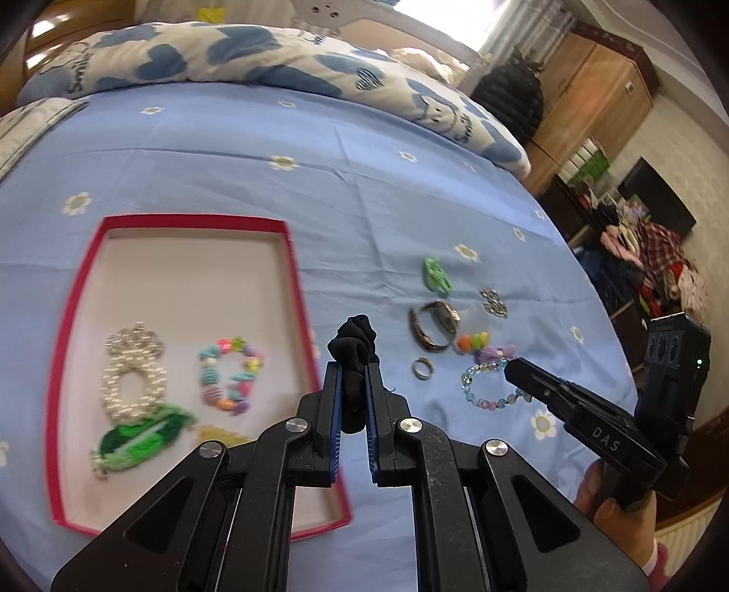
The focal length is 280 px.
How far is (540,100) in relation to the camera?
54.44 inches

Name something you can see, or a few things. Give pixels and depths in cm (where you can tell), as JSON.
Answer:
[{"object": "green bracelet", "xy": [141, 437]}, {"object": "ring", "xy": [421, 366]}, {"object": "black scrunchie", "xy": [355, 346], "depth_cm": 12.9}, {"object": "colourful bead bracelet", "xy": [230, 375]}, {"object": "red box", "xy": [301, 292]}, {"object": "duvet", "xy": [254, 58]}]

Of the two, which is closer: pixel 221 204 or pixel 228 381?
pixel 228 381

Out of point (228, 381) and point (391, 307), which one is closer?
point (228, 381)

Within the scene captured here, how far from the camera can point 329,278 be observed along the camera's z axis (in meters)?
0.302

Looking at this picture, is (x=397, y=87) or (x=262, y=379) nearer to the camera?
(x=262, y=379)

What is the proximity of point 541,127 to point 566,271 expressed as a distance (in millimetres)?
1829

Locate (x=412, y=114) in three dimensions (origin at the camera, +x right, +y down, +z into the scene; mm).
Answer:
(190, -585, 733)

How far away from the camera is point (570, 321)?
0.482 m

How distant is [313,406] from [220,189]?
1.067 ft

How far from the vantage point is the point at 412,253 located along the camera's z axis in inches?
14.94

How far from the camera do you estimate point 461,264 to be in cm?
41.4

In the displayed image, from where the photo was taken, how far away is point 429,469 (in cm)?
6.1

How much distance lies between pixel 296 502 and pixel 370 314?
7.67 inches

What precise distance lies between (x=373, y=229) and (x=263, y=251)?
0.159 meters

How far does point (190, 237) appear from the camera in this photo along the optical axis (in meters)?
0.259

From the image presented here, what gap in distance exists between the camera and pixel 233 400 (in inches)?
7.41

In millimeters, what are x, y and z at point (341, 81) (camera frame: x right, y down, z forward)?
(-28, -617, 617)
